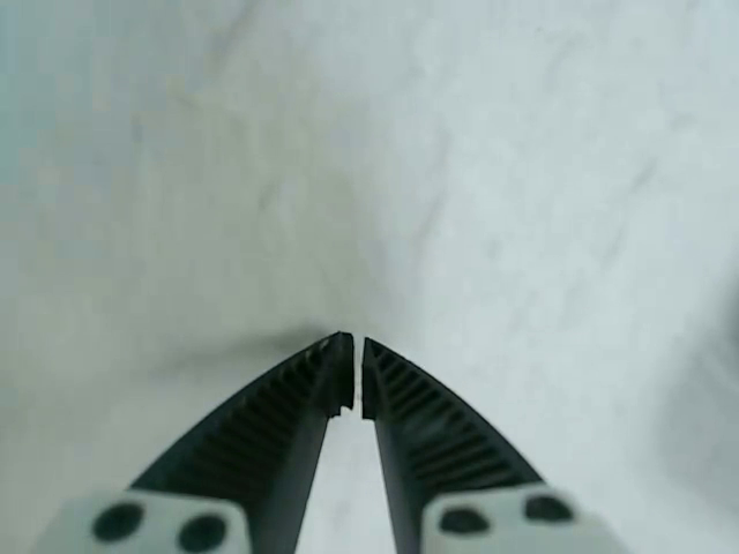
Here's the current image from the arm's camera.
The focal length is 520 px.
quick q: the spot at column 644, row 226 under 0.061 m from the cam?
no
What's the camera's distance to the spot at column 649, row 423?
Depth: 0.139 m.
How far off is the spot at column 561, row 264 from the spot at column 555, row 464?
Approximately 0.053 m.
From the spot at column 129, row 449, how far is the spot at column 681, row 495?
I'd say 0.144 m.
